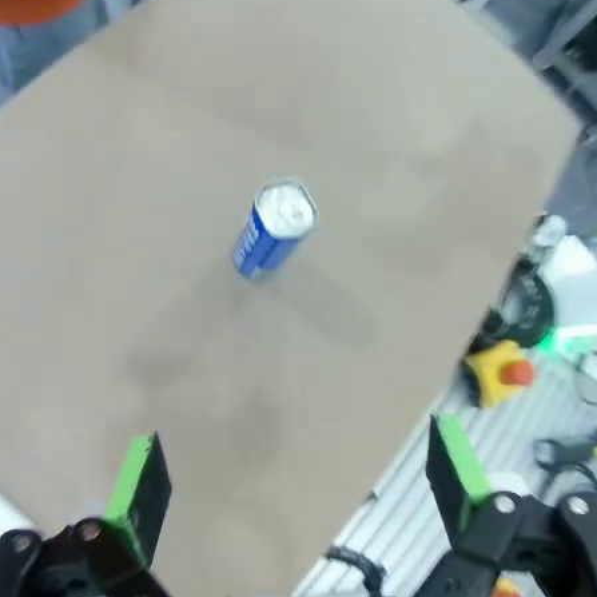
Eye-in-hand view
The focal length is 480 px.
the blue can measured width (centimetres)	5
the blue can depth (from camera) (centimetres)	37
